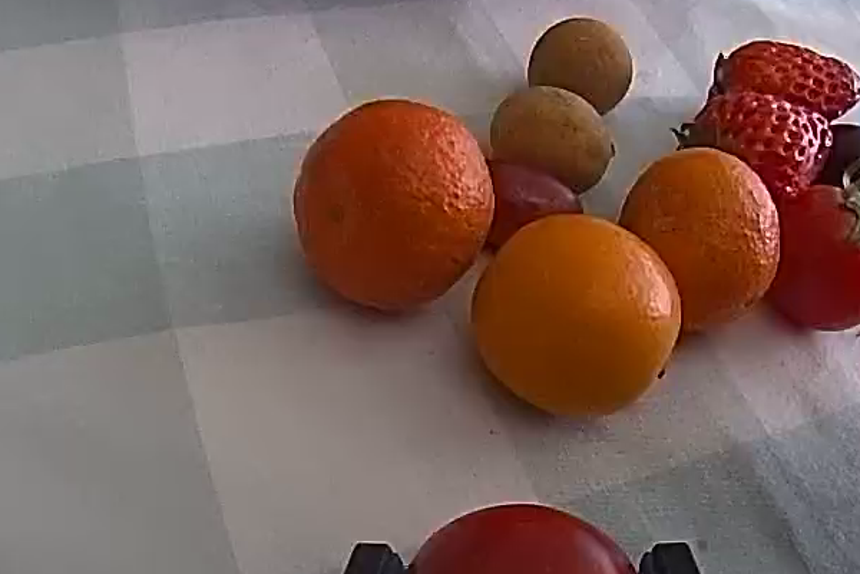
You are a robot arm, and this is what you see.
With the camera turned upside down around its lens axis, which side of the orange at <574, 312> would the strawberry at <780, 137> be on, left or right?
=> left
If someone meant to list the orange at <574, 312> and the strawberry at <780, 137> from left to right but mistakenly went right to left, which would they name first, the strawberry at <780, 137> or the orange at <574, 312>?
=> the strawberry
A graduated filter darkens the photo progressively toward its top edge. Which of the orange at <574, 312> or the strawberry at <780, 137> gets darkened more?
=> the strawberry
